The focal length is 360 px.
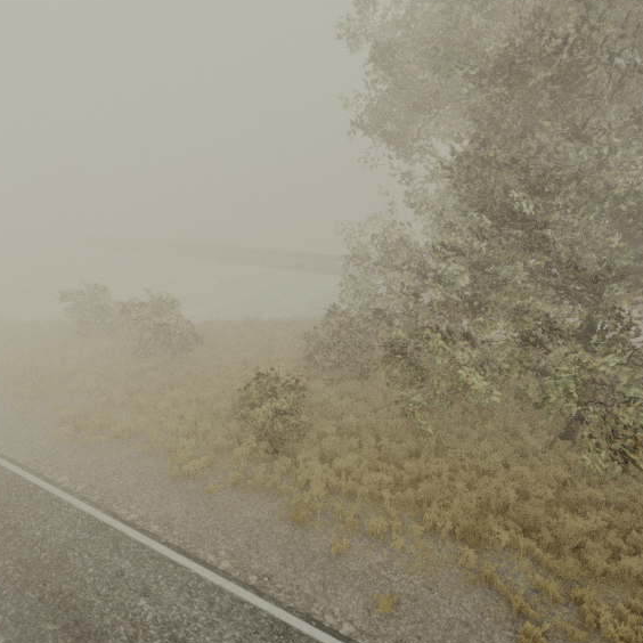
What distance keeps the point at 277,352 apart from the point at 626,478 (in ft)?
44.7

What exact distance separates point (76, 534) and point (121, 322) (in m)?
14.4

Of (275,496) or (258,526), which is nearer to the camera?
(258,526)

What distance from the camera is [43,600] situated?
7246 mm

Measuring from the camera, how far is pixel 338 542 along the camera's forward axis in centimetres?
848

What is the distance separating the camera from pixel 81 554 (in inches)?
322

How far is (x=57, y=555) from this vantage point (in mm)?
8143

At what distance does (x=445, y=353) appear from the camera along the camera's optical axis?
9.90 meters

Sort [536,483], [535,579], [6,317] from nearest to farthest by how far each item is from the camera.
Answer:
[535,579] → [536,483] → [6,317]

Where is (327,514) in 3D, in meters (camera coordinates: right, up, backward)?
(0.15, -5.04, -9.53)

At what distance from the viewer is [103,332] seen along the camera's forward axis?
2083 centimetres

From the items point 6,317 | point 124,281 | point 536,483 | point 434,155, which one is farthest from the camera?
point 124,281

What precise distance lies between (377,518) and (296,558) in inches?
82.9

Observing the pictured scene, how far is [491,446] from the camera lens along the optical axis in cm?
1179

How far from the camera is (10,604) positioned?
23.4ft

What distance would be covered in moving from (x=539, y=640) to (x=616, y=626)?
160 centimetres

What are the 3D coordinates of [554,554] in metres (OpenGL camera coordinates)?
(5.19, -5.21, -8.29)

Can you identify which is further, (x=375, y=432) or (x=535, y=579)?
(x=375, y=432)

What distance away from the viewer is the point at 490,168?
26.4ft

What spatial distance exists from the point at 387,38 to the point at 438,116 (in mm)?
3007

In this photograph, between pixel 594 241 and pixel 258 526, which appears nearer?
pixel 258 526
